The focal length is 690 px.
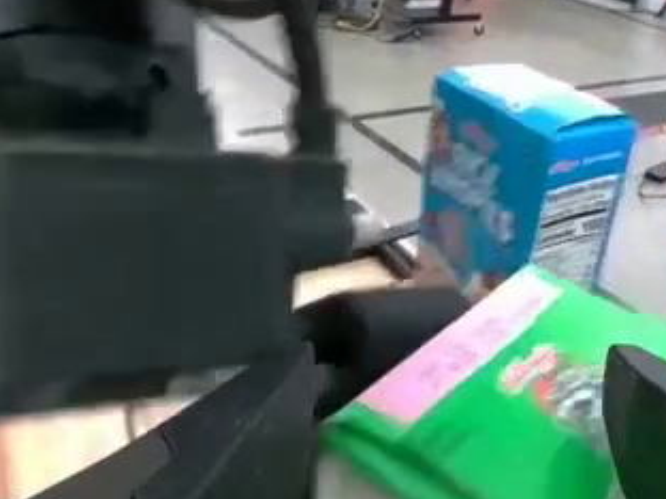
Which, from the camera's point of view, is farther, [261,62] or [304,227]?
[261,62]

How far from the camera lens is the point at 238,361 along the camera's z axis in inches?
4.37

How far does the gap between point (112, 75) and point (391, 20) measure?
16.174 ft

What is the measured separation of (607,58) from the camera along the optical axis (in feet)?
14.560

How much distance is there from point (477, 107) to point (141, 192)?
27.2 centimetres

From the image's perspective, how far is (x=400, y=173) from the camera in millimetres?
3001

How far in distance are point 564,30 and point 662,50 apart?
2.311 ft

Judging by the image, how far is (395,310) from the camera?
16.9cm

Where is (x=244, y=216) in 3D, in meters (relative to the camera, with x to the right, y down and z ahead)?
(-0.013, -0.005, 0.108)

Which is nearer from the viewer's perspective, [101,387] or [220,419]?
[220,419]

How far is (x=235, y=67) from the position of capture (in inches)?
158.87

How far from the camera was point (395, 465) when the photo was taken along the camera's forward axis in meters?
0.118

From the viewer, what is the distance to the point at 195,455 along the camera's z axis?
0.227 feet

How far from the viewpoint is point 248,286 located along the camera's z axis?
110mm

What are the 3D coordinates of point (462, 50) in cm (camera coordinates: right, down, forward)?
(84.7, -130.0, 444.6)

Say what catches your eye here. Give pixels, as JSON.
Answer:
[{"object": "green box", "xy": [504, 412]}]

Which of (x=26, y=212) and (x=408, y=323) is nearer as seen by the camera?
(x=26, y=212)
